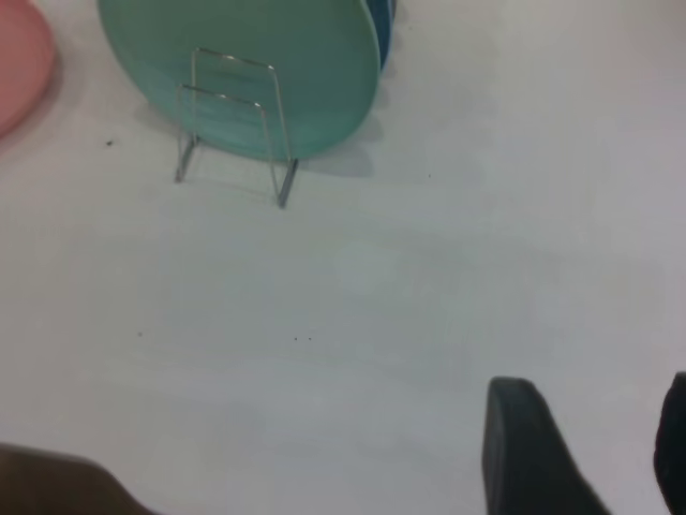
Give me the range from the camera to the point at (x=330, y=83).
0.452 m
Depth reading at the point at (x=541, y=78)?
0.599 m
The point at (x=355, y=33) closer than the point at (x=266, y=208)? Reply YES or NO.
YES
